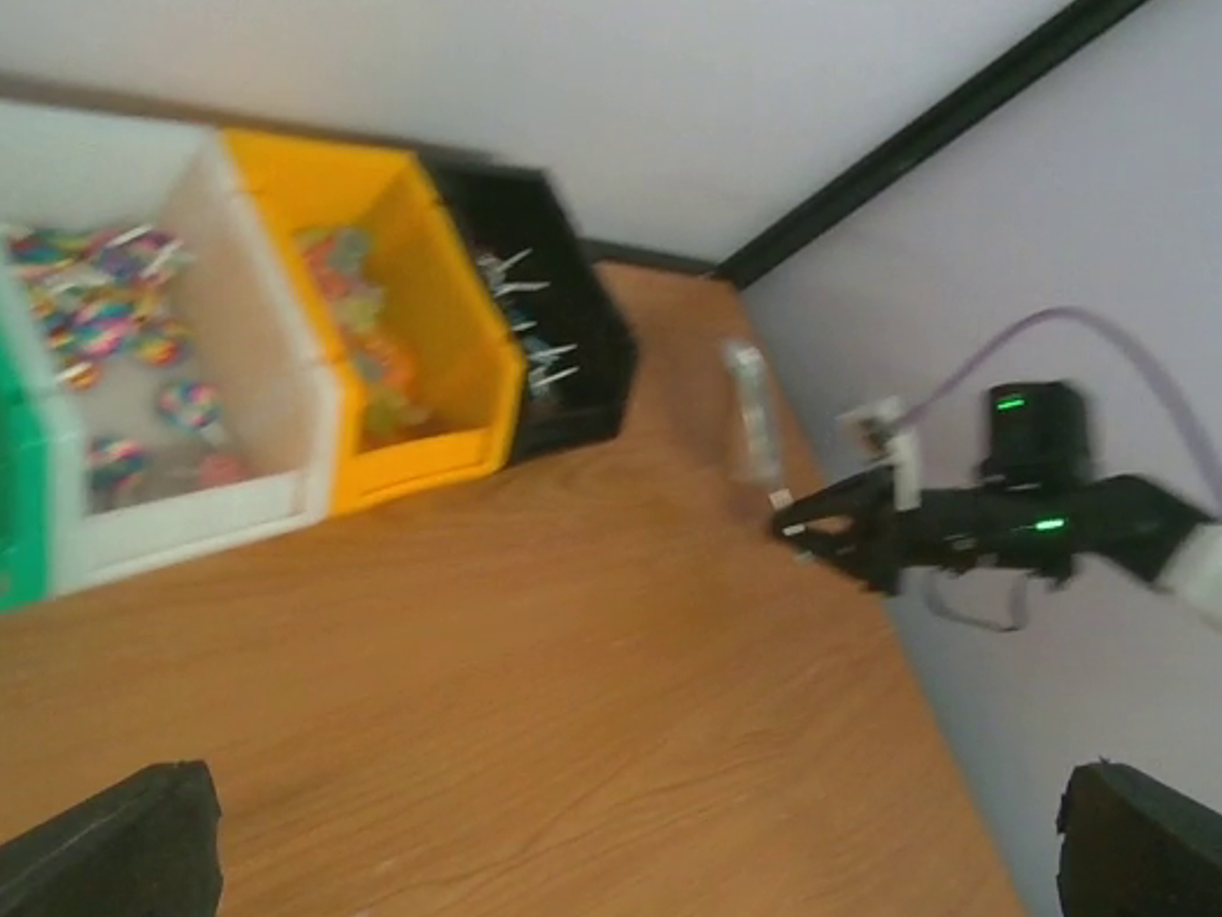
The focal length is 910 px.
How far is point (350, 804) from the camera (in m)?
0.40
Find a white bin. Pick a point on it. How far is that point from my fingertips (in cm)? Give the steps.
Where the fingertips would meet: at (640, 821), depth: about 9.5 cm
White bin: at (15, 164), depth: about 36.2 cm
Forward = object depth - fingertip depth = 36.2 - 9.5 = 26.7 cm
Right of the fingertips: about -24.9 cm
Down from the fingertips: about -16.7 cm
Distance = sqrt(forward^2 + right^2 + down^2) = sqrt(26.7^2 + (-24.9)^2 + (-16.7)^2) = 40.1 cm
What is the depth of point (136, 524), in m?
0.34
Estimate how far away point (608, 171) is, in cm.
70.5
